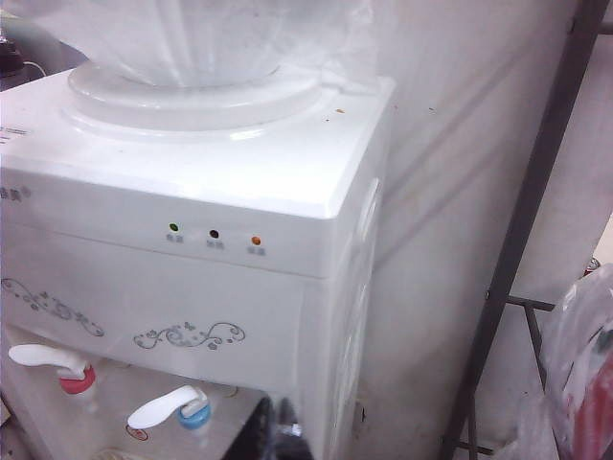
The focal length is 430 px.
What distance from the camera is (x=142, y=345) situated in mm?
303

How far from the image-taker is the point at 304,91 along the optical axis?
0.319 meters

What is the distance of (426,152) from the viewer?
0.492 metres

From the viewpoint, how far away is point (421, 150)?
493 millimetres

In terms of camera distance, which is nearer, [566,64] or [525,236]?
[566,64]

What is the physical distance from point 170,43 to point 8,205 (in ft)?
0.464

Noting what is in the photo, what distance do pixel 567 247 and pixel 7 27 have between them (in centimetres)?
112.9

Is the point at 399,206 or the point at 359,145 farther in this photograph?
the point at 399,206

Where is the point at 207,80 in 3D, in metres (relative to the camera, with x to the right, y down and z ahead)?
(-0.070, -0.099, 0.291)

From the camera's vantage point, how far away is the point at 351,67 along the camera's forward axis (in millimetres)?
360

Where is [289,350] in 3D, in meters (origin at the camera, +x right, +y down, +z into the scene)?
(-0.014, 0.076, 0.272)

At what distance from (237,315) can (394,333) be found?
42.9 centimetres

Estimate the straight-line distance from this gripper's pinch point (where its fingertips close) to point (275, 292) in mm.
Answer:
154

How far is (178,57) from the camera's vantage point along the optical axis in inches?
10.53

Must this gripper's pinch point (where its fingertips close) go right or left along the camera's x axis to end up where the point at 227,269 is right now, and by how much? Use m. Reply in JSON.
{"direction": "left", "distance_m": 0.039}

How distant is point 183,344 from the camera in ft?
0.957

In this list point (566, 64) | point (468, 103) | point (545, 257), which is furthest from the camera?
point (545, 257)

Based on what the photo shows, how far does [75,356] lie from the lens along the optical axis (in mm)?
343

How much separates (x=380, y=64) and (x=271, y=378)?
33.3 cm

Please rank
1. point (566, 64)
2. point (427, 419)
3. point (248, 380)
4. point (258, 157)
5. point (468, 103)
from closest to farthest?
point (258, 157) → point (248, 380) → point (566, 64) → point (468, 103) → point (427, 419)

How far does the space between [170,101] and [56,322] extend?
183 mm

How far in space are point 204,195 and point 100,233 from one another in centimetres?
7.7

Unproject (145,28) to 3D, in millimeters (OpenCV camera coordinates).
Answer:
(-93, -112, 245)

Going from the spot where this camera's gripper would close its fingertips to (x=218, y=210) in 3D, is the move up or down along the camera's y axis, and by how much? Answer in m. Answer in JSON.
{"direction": "up", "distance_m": 0.047}

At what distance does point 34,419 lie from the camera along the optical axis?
16.97 inches

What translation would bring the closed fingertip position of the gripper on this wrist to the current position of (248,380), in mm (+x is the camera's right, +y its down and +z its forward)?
(-34, 66, 200)

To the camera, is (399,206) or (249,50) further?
(399,206)
